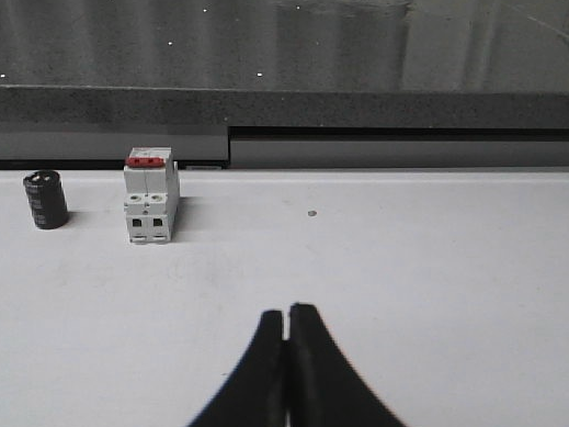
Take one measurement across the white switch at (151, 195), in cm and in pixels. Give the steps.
Physical size ≈ 8.5 cm
Edges: (150, 147), (153, 241)
Size in pixels = √((153 - 150)² + (241 - 147)²) = 94 px
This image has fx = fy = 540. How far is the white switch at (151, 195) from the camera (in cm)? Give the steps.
Depth = focal length · physical size / size in pixels = 540 · 8.5 / 94 = 48.8 cm
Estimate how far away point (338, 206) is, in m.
0.537
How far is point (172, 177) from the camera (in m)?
0.493
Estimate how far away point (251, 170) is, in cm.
59.8
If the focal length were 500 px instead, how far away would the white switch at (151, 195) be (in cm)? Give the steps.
Depth = focal length · physical size / size in pixels = 500 · 8.5 / 94 = 45.2 cm
